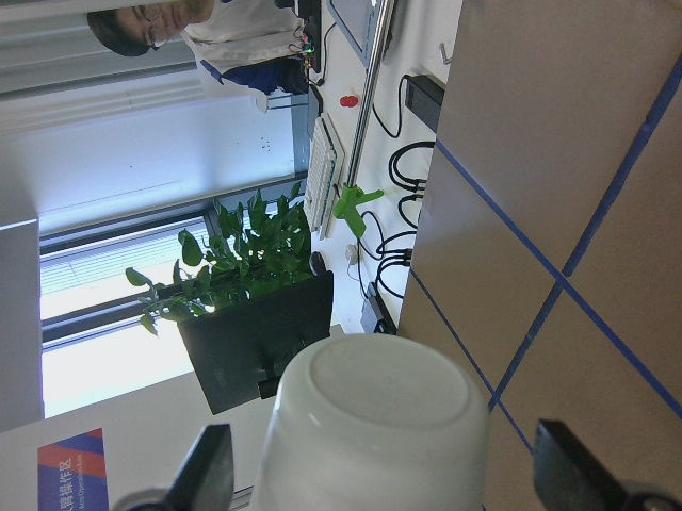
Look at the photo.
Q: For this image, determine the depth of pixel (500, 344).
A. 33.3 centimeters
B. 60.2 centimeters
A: B
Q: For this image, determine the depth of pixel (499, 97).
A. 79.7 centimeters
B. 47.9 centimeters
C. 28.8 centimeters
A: B
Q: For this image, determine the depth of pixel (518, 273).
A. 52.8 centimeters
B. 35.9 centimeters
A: A
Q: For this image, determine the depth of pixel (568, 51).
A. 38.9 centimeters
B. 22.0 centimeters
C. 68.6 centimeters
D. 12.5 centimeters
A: A
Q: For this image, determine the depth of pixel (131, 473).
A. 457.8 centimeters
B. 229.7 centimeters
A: B
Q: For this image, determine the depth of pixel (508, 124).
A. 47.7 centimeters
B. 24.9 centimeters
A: A
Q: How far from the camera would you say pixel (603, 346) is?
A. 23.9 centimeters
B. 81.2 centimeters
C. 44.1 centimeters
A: C
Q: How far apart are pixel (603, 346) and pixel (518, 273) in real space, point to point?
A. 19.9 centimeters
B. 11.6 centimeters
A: B
